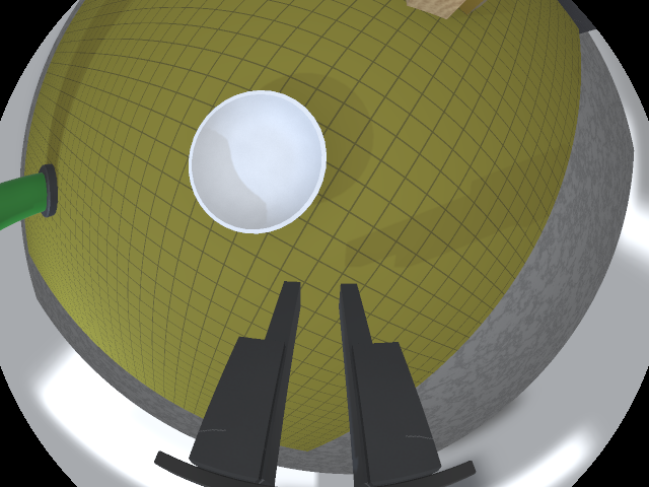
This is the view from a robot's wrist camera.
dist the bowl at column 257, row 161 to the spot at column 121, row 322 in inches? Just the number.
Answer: 12.6
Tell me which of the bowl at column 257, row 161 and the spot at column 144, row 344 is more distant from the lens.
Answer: spot at column 144, row 344
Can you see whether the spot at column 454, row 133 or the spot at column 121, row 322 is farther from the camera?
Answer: spot at column 121, row 322
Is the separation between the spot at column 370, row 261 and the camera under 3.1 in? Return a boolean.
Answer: False
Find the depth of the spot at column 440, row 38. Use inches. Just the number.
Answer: 4.3
